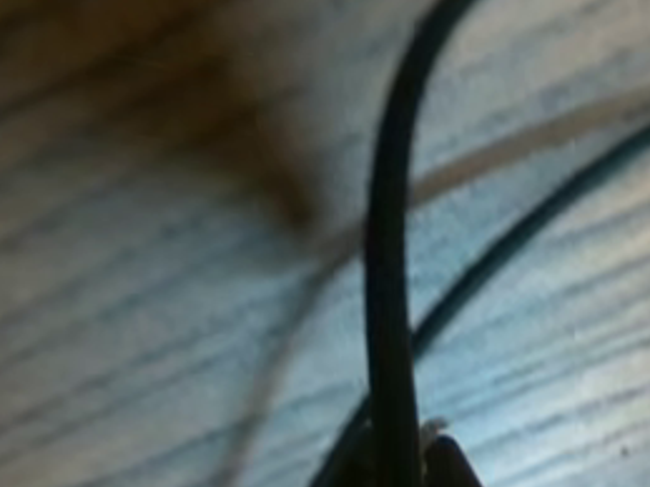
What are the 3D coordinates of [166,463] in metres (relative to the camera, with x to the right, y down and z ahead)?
(-0.023, 0.033, 0.128)

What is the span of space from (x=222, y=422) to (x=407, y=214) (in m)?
0.04

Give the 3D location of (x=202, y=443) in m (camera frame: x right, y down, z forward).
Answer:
(-0.018, 0.029, 0.126)

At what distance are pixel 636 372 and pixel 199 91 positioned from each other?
0.276ft

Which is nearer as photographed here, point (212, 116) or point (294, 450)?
point (212, 116)

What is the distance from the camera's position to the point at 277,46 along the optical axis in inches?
3.86

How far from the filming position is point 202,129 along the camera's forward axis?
0.335 feet

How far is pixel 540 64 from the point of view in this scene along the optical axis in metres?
0.10

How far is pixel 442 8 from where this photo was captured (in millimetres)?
98

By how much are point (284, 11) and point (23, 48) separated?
0.03 metres

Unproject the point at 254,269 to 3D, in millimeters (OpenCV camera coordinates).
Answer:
(-9, 3, 113)

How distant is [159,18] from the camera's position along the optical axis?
0.10 metres

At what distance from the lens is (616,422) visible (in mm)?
137

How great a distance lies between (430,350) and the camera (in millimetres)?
124

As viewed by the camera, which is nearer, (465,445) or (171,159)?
(171,159)

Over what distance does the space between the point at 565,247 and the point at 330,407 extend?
43 millimetres

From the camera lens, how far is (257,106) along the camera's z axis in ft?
0.33

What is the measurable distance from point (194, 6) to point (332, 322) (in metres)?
0.05

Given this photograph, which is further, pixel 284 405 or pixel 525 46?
pixel 284 405

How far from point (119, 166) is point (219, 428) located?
4.4cm

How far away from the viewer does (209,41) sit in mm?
97
